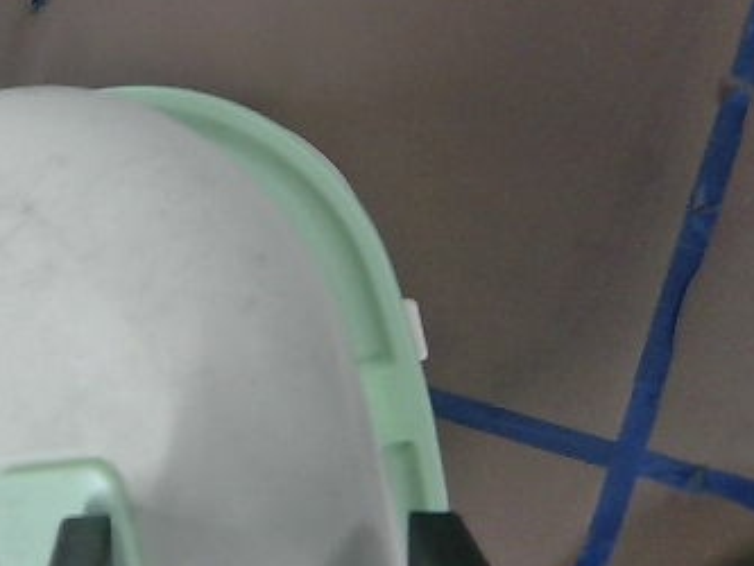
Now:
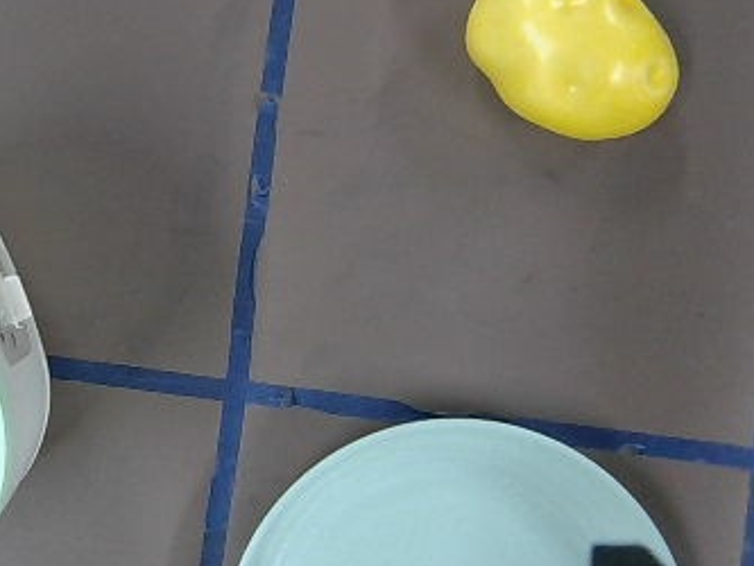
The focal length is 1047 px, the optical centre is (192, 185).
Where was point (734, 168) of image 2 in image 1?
out of view
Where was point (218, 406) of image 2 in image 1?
[600, 473]
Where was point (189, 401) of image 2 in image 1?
[562, 461]
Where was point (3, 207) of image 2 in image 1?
[358, 181]
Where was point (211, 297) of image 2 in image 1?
[615, 336]
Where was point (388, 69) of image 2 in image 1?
out of view
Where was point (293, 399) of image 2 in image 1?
[702, 482]
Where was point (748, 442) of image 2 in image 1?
out of view
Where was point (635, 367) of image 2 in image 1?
out of view
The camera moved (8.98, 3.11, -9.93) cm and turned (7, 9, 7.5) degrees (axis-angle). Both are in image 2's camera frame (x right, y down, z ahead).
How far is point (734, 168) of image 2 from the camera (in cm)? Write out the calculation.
Same point in image 1: out of view, so can't triangulate
Depth ~ 47.6 cm
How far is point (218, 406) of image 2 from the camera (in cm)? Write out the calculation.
Same point in image 1: (600, 473)
Lens distortion: small
With the camera's turn undone = (600, 473) rotated by (-7, -9, -7.5) degrees = (473, 552)
Disparity in x = 473 - 218 = 255 px
Pixels from centre = 473 - 192 = 281 px
Depth = (focal length * move right - pixels from centre * move ahead) / disparity = (1047 * 8.98 - 281 * (-9.93)) / 255 = (9402.06 - (-2790.33)) / 255 = 12192.39 / 255 = 47.8 cm
